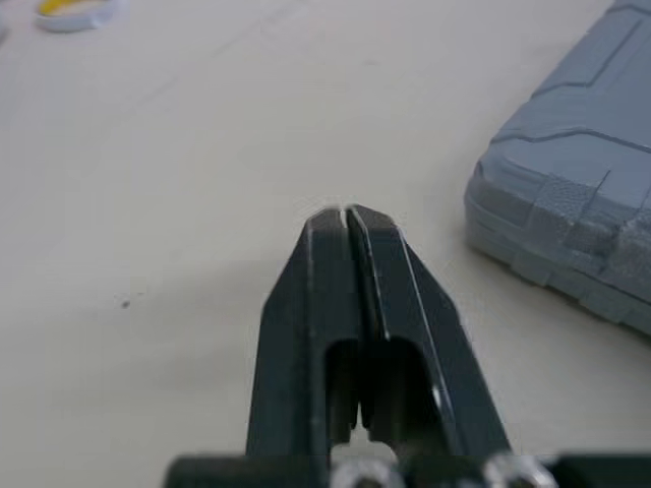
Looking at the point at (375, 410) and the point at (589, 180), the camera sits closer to the point at (375, 410).
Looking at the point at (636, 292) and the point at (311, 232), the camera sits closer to the point at (311, 232).
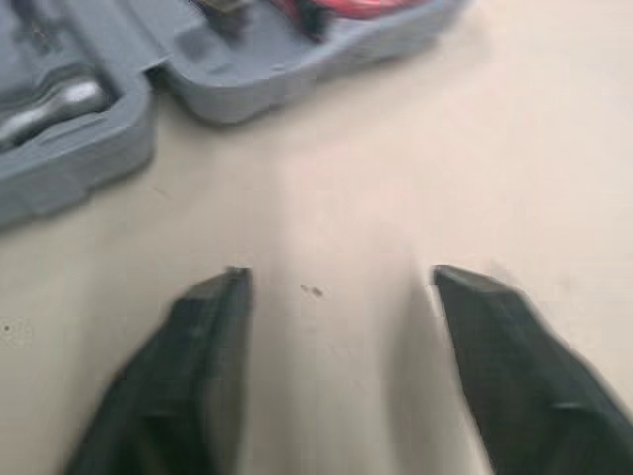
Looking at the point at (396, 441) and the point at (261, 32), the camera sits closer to the point at (396, 441).
